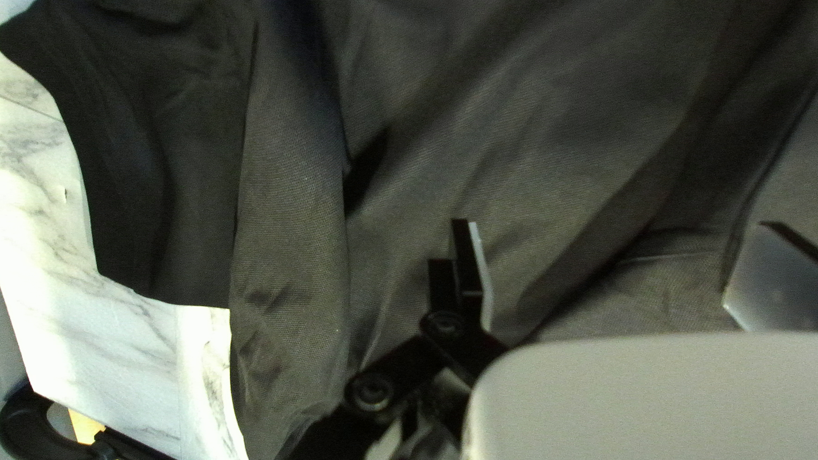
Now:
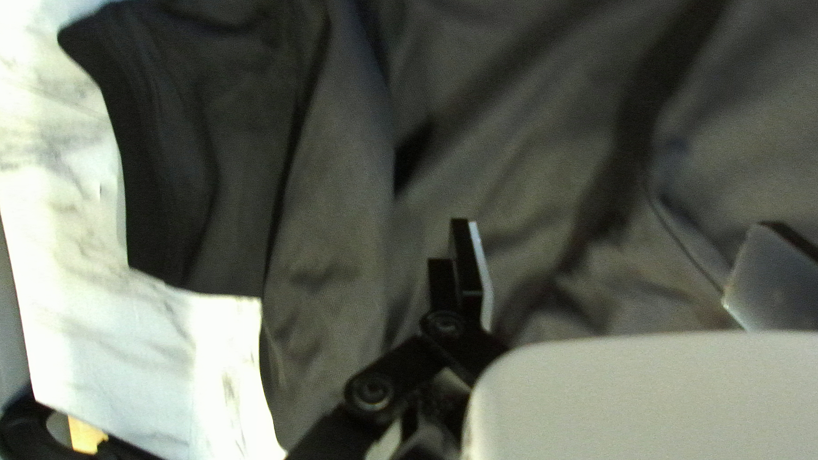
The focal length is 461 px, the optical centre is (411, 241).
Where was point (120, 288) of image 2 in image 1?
[97, 292]
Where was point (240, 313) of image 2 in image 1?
[213, 318]
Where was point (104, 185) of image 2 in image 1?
[68, 190]
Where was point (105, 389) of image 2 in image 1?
[97, 385]
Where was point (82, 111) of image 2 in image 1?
[36, 114]
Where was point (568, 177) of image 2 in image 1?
[539, 192]
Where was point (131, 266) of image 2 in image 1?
[100, 273]
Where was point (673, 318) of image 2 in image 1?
hidden
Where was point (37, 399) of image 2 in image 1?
[36, 391]
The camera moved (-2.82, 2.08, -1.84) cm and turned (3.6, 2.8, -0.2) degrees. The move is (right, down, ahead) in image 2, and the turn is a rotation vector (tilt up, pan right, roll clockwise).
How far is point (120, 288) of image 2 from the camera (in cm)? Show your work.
Same point in image 1: (97, 292)
Lens distortion: small
Without the rotation = (97, 292) rotated by (-3.6, -2.8, 0.2) degrees = (60, 323)
Shift in x = 60 − 120 = -60 px
Pixels from centre = 60 − 411 = -351 px
Depth = (focal length × move right − pixels from centre × move ahead) / shift = (461 × (-2.82) − (-351) × (-1.84)) / (-60) = (-1300.02 − 645.84) / (-60) = -1945.86 / (-60) = 32.4 cm
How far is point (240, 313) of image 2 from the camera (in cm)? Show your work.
Same point in image 1: (213, 318)
Lens distortion: small
Without the rotation = (213, 318) rotated by (-3.6, -2.8, 0.2) degrees = (183, 350)
Shift in x = 183 − 240 = -57 px
Pixels from centre = 183 − 411 = -228 px
Depth = (focal length × move right − pixels from centre × move ahead) / shift = (461 × (-2.82) − (-228) × (-1.84)) / (-57) = (-1300.02 − 419.52) / (-57) = -1719.54 / (-57) = 30.2 cm
